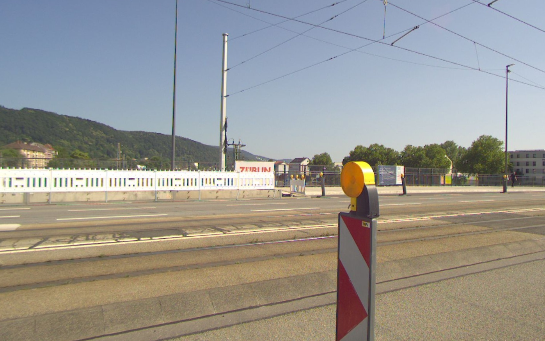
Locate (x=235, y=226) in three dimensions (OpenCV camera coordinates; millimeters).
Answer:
(-777, 1106, 8004)

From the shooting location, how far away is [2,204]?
14.6 m

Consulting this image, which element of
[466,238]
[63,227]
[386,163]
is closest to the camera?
[466,238]

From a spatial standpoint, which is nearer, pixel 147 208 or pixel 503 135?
pixel 147 208

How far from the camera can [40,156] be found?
23.1 m

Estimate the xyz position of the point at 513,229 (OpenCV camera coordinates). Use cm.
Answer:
(514, 120, 808)

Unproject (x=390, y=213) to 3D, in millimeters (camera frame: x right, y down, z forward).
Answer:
(3248, 1141, 10521)

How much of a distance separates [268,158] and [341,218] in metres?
21.5

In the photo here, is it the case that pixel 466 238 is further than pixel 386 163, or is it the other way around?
pixel 386 163

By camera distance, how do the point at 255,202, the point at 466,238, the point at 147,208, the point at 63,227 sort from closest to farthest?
the point at 466,238 < the point at 63,227 < the point at 147,208 < the point at 255,202

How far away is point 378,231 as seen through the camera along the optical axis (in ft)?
24.8

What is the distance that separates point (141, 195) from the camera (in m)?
18.3

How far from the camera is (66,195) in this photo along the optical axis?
16696mm

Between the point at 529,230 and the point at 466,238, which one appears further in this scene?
the point at 529,230

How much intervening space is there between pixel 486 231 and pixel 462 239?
1.48 metres

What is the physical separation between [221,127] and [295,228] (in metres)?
17.0

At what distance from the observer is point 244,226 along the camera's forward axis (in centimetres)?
806

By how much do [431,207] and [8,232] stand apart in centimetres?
1117

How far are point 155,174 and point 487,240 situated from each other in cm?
1528

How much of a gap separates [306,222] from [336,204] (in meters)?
6.83

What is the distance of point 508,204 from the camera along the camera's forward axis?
1375cm

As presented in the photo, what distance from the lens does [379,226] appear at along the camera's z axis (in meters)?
8.15

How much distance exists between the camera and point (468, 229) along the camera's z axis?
7.99 meters
